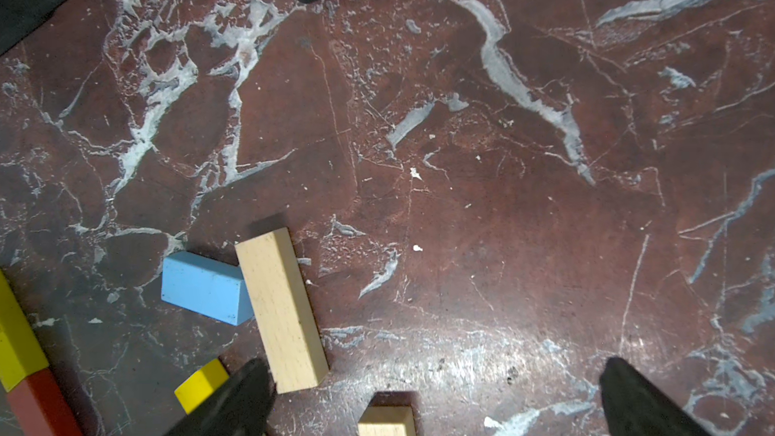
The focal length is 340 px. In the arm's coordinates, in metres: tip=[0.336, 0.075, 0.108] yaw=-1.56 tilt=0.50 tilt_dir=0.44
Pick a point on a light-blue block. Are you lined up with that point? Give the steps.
Light-blue block: pixel (202, 284)
Going straight down, the gripper lands at: (474, 278)
Offset right in the image: about -0.170 m
Offset up in the image: about -0.012 m
Image right, in the arm's axes = (cos(yaw), sin(yaw)) = (cos(-1.56), sin(-1.56)) = (0.011, -1.000)
Image up, in the arm's axes = (-sin(yaw), cos(yaw)) = (1.000, 0.011)
Move = offset right * image right + offset up * image up = -0.170 * (0.011, -1.000) + (-0.012) * (1.000, 0.011) = (-0.014, 0.170) m
Goal = tip + move = (0.336, 0.075) + (-0.014, 0.170) = (0.322, 0.245) m
Distance to move = sqrt((-0.014)^2 + 0.170^2) = 0.171 m
Lined up (within 0.02 m)? 0.171 >= 0.02, so no
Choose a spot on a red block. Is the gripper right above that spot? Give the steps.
Red block: pixel (48, 424)
Going straight down, the gripper lands at: (474, 278)
Offset right in the image: about -0.321 m
Offset up in the image: about -0.125 m
Image right, in the arm's axes = (cos(yaw), sin(yaw)) = (cos(-1.56), sin(-1.56)) = (0.011, -1.000)
Image up, in the arm's axes = (-sin(yaw), cos(yaw)) = (1.000, 0.011)
Move = offset right * image right + offset up * image up = -0.321 * (0.011, -1.000) + (-0.125) * (1.000, 0.011) = (-0.129, 0.320) m
Goal = tip + move = (0.336, 0.075) + (-0.129, 0.320) = (0.207, 0.395) m
Distance to move = sqrt((-0.129)^2 + 0.320^2) = 0.345 m
Lined up (within 0.02 m)? 0.345 >= 0.02, so no
